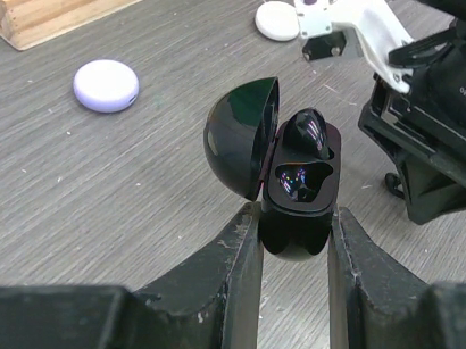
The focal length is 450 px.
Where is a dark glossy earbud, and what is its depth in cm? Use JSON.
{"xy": [306, 132], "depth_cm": 13.0}
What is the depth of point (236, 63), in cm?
42.7
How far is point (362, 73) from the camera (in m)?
0.462
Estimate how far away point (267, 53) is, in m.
0.445
